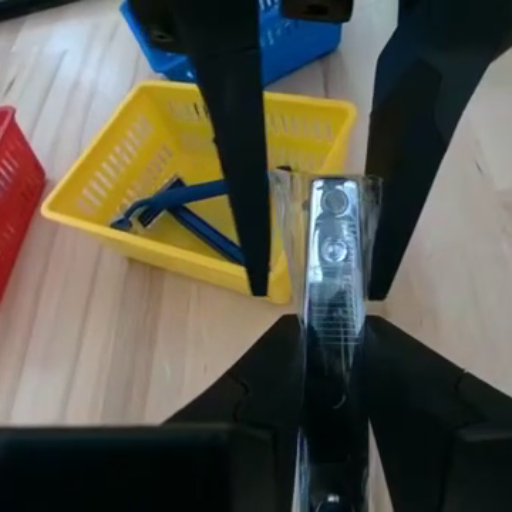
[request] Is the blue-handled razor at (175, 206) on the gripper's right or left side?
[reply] Pretty sure it's left.
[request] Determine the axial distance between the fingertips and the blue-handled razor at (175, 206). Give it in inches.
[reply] The blue-handled razor at (175, 206) is 7.1 inches ahead.
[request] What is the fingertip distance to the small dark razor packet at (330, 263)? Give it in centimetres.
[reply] About 2.1 centimetres from the small dark razor packet at (330, 263).
